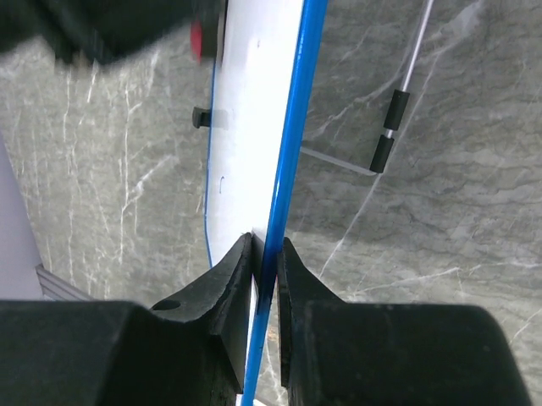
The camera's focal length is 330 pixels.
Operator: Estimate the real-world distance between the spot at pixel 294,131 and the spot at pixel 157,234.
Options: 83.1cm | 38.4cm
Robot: 38.4cm
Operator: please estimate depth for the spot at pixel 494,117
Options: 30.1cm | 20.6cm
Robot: 20.6cm
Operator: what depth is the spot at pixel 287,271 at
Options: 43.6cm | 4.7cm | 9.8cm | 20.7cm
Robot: 9.8cm
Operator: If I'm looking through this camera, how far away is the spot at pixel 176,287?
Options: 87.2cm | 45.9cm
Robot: 45.9cm
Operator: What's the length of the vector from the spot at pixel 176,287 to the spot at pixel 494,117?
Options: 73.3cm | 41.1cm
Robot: 41.1cm
